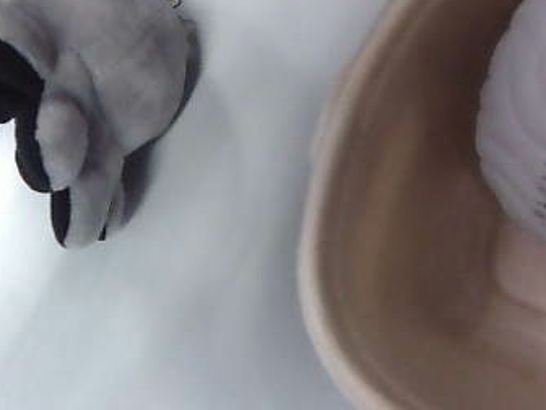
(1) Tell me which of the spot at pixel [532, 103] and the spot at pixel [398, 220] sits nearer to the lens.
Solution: Comparing the spot at pixel [532, 103] and the spot at pixel [398, 220], the smaller distance from the camera belongs to the spot at pixel [532, 103].
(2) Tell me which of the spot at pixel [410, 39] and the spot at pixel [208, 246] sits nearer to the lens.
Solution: Comparing the spot at pixel [410, 39] and the spot at pixel [208, 246], the smaller distance from the camera belongs to the spot at pixel [410, 39].
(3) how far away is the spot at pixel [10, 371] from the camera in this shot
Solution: The estimated depth of the spot at pixel [10, 371] from the camera is 23.1 cm.
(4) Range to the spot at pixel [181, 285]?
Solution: The estimated depth of the spot at pixel [181, 285] from the camera is 21.8 cm.
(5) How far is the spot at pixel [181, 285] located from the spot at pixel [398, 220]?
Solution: Going straight from the spot at pixel [181, 285] to the spot at pixel [398, 220] covers 7.2 cm.
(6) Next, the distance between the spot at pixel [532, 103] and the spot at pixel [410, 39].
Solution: The distance from the spot at pixel [532, 103] to the spot at pixel [410, 39] is 3.4 cm.
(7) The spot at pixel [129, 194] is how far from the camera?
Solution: Measured from the camera, the spot at pixel [129, 194] is 22.8 cm away.
